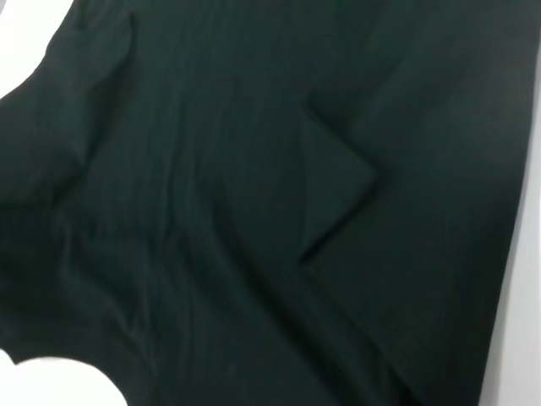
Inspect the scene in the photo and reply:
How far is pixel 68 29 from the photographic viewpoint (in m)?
0.604

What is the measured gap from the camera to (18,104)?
61.7 cm

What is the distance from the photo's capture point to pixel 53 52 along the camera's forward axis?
605 millimetres

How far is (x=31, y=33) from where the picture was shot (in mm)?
653

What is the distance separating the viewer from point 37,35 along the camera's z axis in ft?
2.088

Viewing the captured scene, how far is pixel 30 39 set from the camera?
651mm
